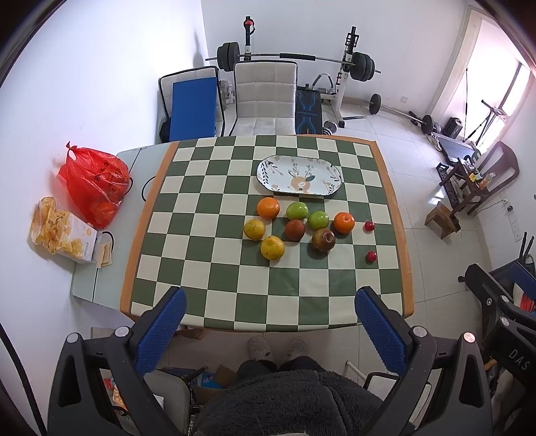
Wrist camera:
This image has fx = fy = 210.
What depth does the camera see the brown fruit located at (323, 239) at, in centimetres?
51.4 centimetres
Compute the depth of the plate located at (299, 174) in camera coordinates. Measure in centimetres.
66.1 centimetres
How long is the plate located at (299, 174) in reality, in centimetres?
29.1 centimetres
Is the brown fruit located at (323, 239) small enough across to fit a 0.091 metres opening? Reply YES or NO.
YES
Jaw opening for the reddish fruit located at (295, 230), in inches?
2.3 inches
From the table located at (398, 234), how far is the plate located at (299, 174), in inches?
15.2 inches
